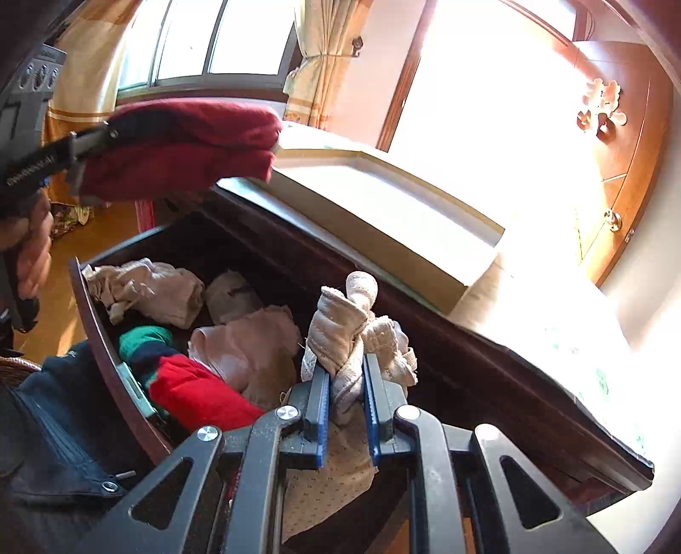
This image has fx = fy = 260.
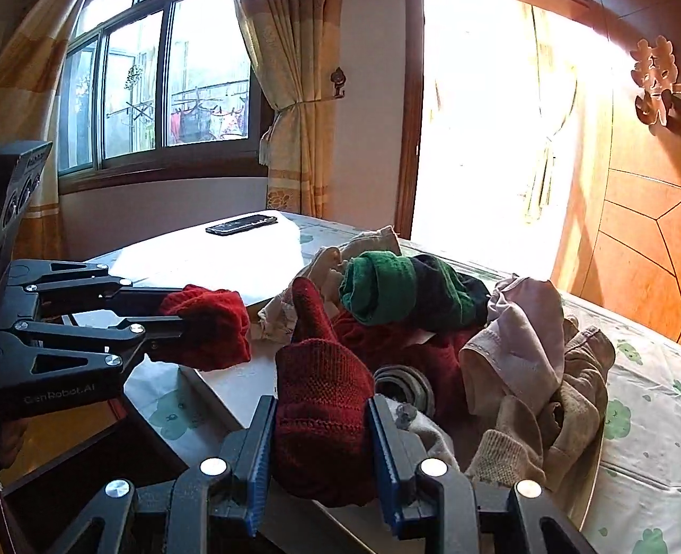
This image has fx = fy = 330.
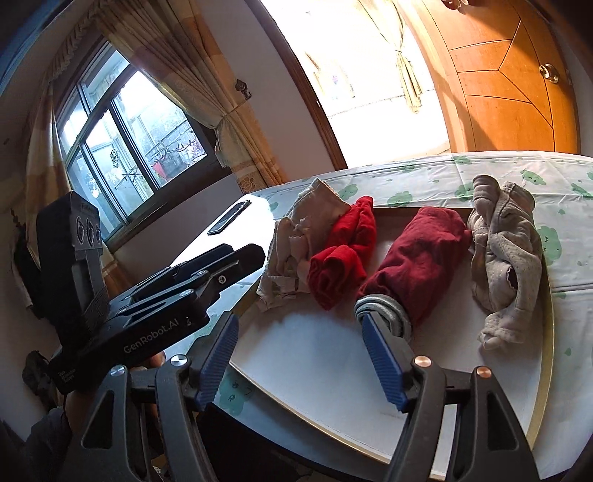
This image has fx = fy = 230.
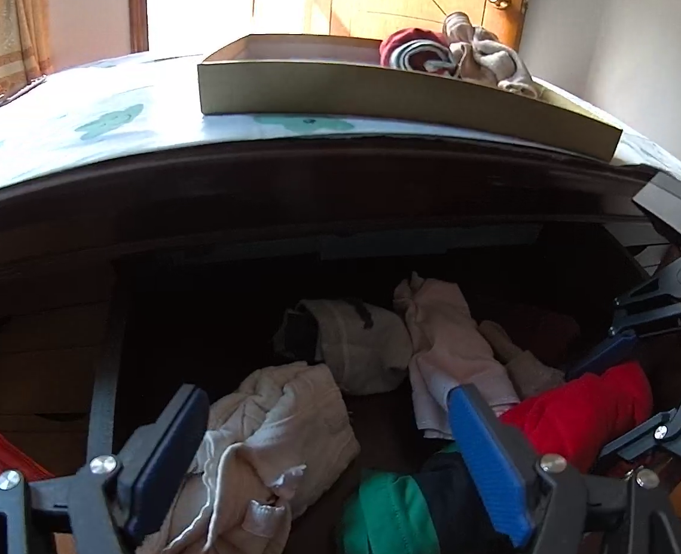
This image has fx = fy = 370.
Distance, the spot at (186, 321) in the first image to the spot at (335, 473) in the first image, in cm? 22.9
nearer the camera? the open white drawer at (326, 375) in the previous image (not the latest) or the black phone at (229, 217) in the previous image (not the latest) open white drawer
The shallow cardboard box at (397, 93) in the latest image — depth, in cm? 17.2
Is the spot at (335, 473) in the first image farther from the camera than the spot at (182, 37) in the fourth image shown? no
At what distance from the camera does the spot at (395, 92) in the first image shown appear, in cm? 94.5
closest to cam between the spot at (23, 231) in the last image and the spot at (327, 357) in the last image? spot at (23, 231) in the last image
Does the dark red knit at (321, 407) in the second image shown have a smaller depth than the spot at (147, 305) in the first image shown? yes
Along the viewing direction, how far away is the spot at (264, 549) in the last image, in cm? 10.2
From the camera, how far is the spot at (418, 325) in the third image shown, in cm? 16.2
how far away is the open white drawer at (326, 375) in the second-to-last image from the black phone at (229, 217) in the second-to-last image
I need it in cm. 56.0
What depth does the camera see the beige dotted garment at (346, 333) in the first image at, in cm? 10.6
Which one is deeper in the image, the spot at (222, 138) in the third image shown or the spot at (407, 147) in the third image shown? spot at (407, 147) in the third image shown
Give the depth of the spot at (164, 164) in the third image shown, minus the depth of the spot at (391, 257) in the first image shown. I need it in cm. 102.2
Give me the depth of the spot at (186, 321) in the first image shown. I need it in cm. 24.2
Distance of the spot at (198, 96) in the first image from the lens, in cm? 99.2
